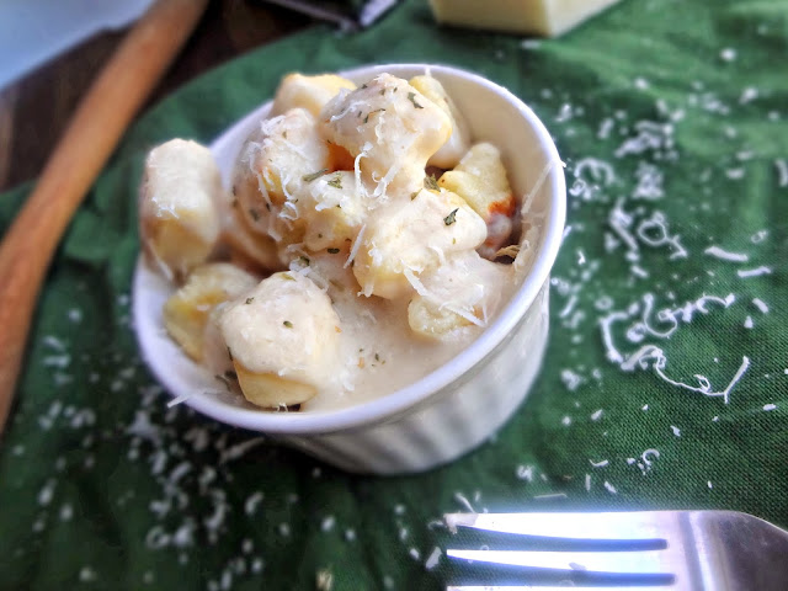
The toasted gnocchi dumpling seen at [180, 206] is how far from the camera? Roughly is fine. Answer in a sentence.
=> The distance from the camera to the toasted gnocchi dumpling seen at [180, 206] is 7 in.
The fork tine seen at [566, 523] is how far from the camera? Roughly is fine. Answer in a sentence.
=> The distance from the camera to the fork tine seen at [566, 523] is 7 in.
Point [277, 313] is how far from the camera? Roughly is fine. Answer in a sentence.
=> The distance from the camera to point [277, 313] is 7 in.
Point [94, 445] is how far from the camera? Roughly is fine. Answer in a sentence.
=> The distance from the camera to point [94, 445] is 10 in.
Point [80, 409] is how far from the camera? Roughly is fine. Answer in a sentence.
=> The distance from the camera to point [80, 409] is 10 in.
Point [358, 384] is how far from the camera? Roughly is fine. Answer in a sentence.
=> The distance from the camera to point [358, 384] is 7 in.
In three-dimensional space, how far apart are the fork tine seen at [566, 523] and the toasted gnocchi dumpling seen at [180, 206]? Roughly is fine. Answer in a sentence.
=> The distance of the fork tine seen at [566, 523] from the toasted gnocchi dumpling seen at [180, 206] is about 4 in.
